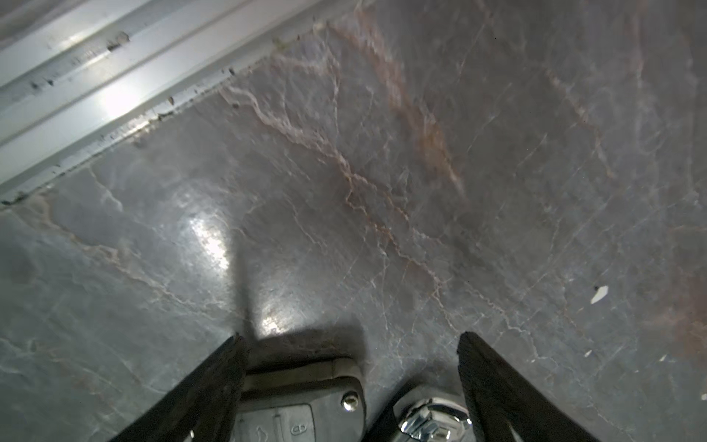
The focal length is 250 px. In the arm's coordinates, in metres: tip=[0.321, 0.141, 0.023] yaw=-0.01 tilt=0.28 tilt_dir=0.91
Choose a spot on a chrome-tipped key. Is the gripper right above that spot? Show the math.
Chrome-tipped key: at (432, 417)
Spot straight below the gripper: (348, 331)
Error right in the image ≈ 0.035 m
Error up in the image ≈ -0.038 m
Image right, in the arm's axes = (cos(yaw), sin(yaw)) = (cos(-0.01), sin(-0.01)) = (1.000, -0.010)
Image up, in the arm's axes = (-sin(yaw), cos(yaw)) = (0.010, 1.000)
Move = error right * image right + error up * image up = 0.035 * (1.000, -0.010) + (-0.038) * (0.010, 1.000) = (0.035, -0.038) m
Target = tip + move = (0.321, 0.141) + (0.035, -0.038) = (0.356, 0.103) m
Distance to move = sqrt(0.035^2 + (-0.038)^2) = 0.052 m
Lined up (within 0.02 m)? 0.052 >= 0.02, so no
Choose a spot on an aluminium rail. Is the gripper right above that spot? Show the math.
Aluminium rail: at (96, 96)
Spot straight below the gripper: (348, 331)
Error right in the image ≈ -0.075 m
Error up in the image ≈ 0.085 m
Image right, in the arm's axes = (cos(yaw), sin(yaw)) = (cos(-0.01), sin(-0.01)) = (1.000, -0.010)
Image up, in the arm's axes = (-sin(yaw), cos(yaw)) = (0.010, 1.000)
Move = error right * image right + error up * image up = -0.075 * (1.000, -0.010) + 0.085 * (0.010, 1.000) = (-0.074, 0.086) m
Target = tip + move = (0.321, 0.141) + (-0.074, 0.086) = (0.247, 0.227) m
Distance to move = sqrt((-0.074)^2 + 0.086^2) = 0.113 m
Lined up (within 0.02 m)? 0.113 >= 0.02, so no
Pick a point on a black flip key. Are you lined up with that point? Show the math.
Black flip key: at (298, 402)
Spot straight below the gripper: (348, 331)
Error right in the image ≈ -0.021 m
Error up in the image ≈ -0.014 m
Image right, in the arm's axes = (cos(yaw), sin(yaw)) = (cos(-0.01), sin(-0.01)) = (1.000, -0.010)
Image up, in the arm's axes = (-sin(yaw), cos(yaw)) = (0.010, 1.000)
Move = error right * image right + error up * image up = -0.021 * (1.000, -0.010) + (-0.014) * (0.010, 1.000) = (-0.021, -0.014) m
Target = tip + move = (0.321, 0.141) + (-0.021, -0.014) = (0.300, 0.127) m
Distance to move = sqrt((-0.021)^2 + (-0.014)^2) = 0.025 m
Lined up (within 0.02 m)? 0.025 >= 0.02, so no
